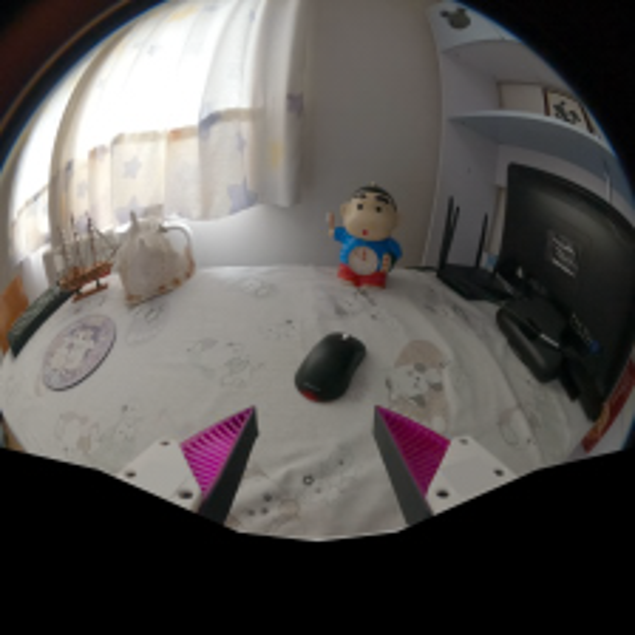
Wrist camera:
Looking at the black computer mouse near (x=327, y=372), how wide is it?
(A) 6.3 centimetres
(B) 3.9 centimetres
A
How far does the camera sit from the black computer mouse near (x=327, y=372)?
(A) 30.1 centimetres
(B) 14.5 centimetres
A
